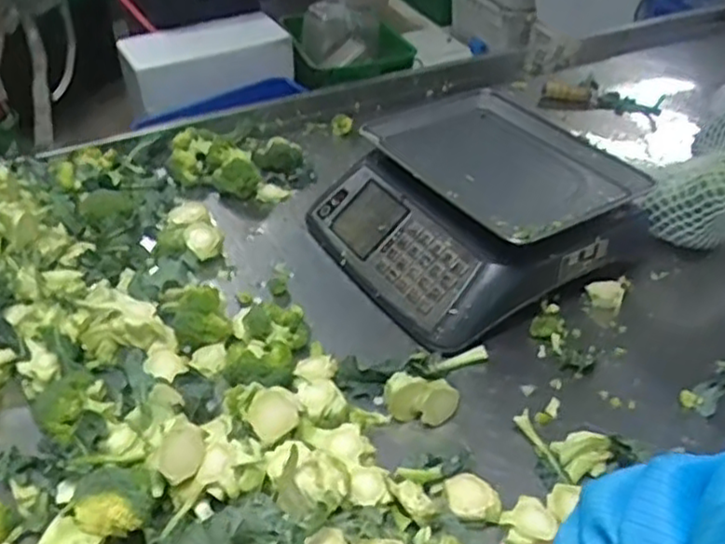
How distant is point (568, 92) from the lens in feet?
3.931

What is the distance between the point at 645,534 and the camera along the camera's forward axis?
291 mm

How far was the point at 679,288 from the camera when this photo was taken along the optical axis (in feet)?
2.929

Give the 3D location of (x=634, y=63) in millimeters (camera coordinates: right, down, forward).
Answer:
(548, -420, 1419)

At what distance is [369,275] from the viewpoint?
85.2cm

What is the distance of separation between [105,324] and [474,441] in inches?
15.90

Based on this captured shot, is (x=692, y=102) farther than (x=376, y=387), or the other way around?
(x=692, y=102)

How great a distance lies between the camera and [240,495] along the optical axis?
60.2cm

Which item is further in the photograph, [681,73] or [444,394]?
[681,73]

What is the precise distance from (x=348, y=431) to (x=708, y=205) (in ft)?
1.743

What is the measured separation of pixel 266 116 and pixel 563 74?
521 millimetres

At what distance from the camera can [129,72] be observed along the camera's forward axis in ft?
6.993

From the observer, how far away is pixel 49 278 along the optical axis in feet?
2.693

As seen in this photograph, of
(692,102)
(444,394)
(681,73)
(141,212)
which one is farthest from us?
(681,73)

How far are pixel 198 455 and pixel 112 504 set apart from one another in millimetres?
82

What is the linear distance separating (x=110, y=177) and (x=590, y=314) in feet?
2.135

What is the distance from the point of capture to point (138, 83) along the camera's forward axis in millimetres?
2133

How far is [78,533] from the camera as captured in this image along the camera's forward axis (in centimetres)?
56.2

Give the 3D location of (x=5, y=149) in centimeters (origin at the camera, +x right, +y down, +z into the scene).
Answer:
(-104.2, -35.7, 204.9)

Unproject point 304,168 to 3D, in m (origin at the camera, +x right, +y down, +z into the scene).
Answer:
(-0.087, -0.155, 1.051)

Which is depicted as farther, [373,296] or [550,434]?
[373,296]

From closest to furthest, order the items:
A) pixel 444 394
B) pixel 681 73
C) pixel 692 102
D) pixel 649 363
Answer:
pixel 444 394 → pixel 649 363 → pixel 692 102 → pixel 681 73

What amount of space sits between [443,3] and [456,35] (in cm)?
15.1
